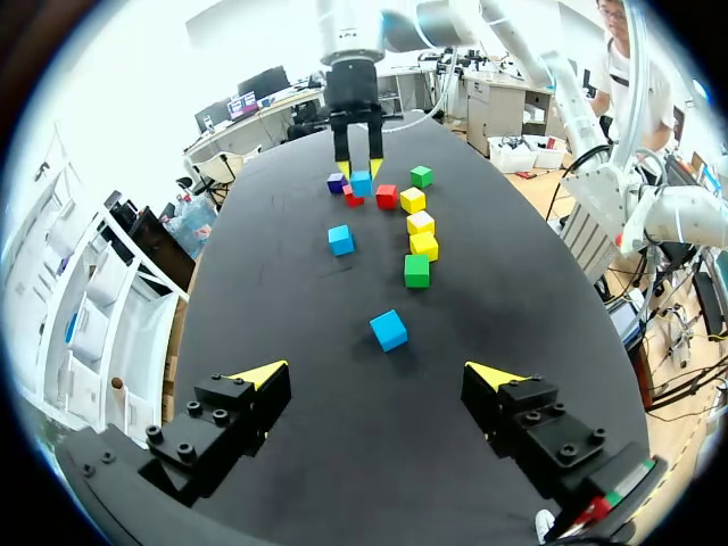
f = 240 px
Is the blue cube seen at [388, 327] less than 17 millimetres wide?
(A) No
(B) Yes
A
In the image, going from the yellow cube seen at [423, 243] to the blue cube seen at [388, 327], is the direction up or down?
(A) down
(B) up
A
